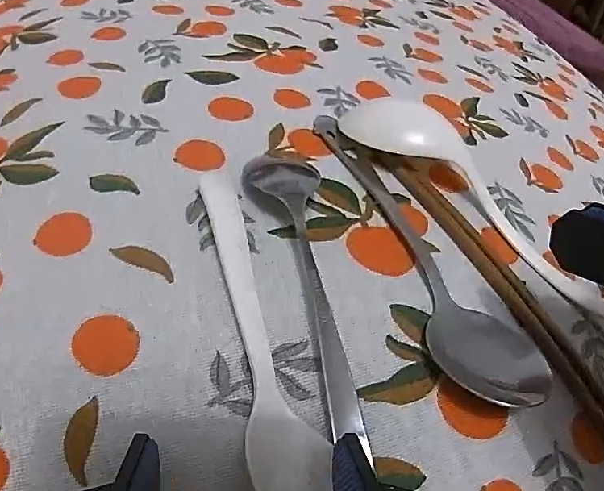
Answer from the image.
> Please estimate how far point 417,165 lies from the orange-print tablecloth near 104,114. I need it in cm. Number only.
14.7
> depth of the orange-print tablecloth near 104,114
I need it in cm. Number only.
21.2
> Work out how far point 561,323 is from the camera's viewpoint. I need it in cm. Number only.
18.7
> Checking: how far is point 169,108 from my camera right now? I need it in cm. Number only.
22.4
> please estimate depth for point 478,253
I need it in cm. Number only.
19.7
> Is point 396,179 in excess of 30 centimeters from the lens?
no
